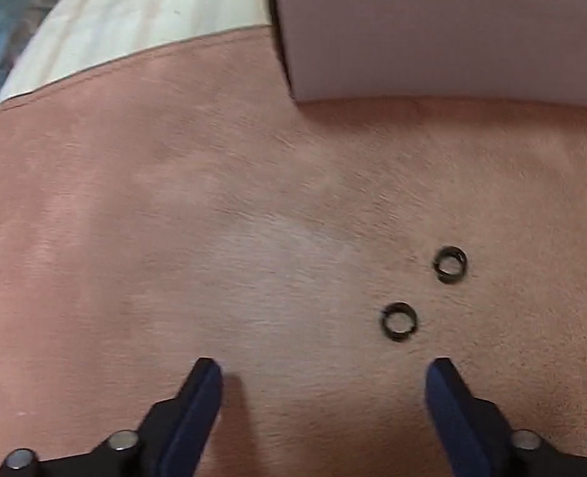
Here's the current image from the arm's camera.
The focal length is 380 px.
camera to the white box at pixel x=464, y=39 distance pls
I need it in inches. Just the number. -> 5.0
camera to the surface at x=134, y=96 distance pls
I need it in inches. Just the number. -> 7.4
camera to the surface at x=179, y=295 distance pls
I need it in inches. Just the number. -> 5.7
camera to the surface at x=367, y=261 distance pls
I need it in inches. Just the number. -> 5.5
